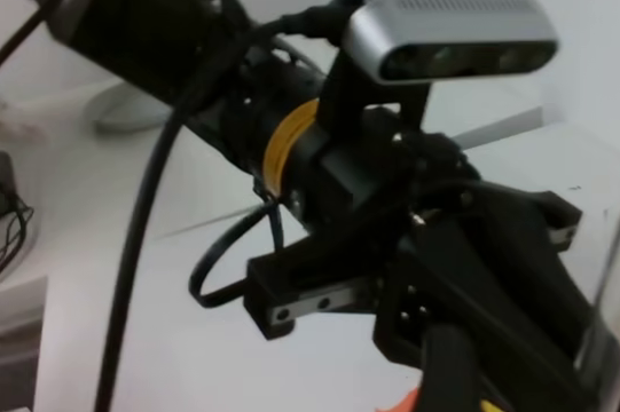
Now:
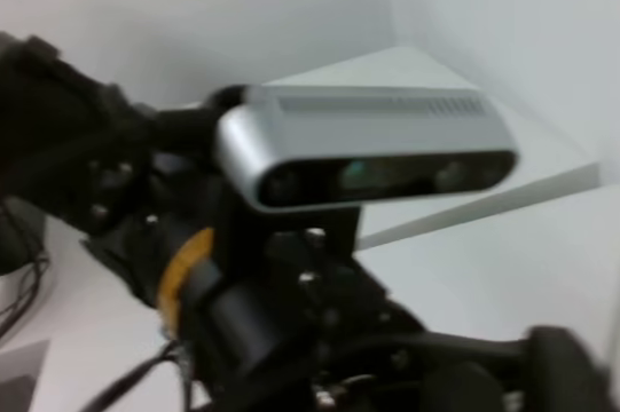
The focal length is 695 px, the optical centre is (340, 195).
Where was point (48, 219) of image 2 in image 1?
[17, 173]
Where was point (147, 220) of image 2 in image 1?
[244, 100]
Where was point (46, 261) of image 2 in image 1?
[29, 209]
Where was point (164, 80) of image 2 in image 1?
hidden
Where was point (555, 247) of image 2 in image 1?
[512, 175]
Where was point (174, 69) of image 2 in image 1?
hidden
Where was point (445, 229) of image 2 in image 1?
hidden
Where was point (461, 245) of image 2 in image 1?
hidden
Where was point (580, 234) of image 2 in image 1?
[532, 163]
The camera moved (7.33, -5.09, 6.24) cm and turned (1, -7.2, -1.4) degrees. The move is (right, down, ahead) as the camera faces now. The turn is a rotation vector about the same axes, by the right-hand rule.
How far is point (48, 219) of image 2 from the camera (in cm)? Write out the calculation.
In image 1: (17, 173)
Lens distortion: small
Corrected for the turn = (17, 173) rotated by (-1, 7.2, 1.4) degrees = (118, 179)
Shift in x = 118 − 48 = 70 px
Pixels from centre = 118 − 340 = -222 px
Depth = (focal length × move right − pixels from centre × move ahead) ÷ shift = (695 × 7.33 − (-222) × 6.24) ÷ 70 = (5094.35 − (-1385.28)) ÷ 70 = 6479.63 ÷ 70 = 92.6 cm
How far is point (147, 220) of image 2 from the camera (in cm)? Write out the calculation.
In image 1: (244, 100)
Lens distortion: small
Corrected for the turn = (244, 100) rotated by (-1, 7.2, 1.4) degrees = (334, 112)
Shift in x = 334 − 147 = 187 px
Pixels from centre = 334 − 340 = -6 px
Depth = (focal length × move right − pixels from centre × move ahead) ÷ shift = (695 × 7.33 − (-6) × 6.24) ÷ 187 = (5094.35 − (-37.44)) ÷ 187 = 5131.79 ÷ 187 = 27.4 cm
